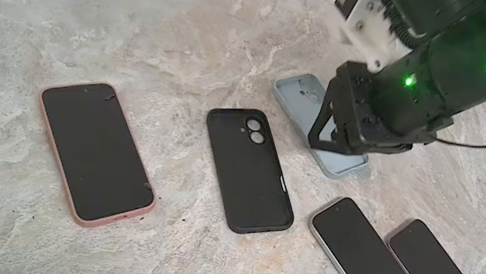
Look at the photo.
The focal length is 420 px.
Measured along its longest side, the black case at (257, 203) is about 15.0 centimetres.
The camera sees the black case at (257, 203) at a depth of 45.5 centimetres.
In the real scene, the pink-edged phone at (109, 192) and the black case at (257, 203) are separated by 14.8 centimetres, point to point.
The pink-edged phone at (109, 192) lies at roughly 39.3 centimetres from the camera.
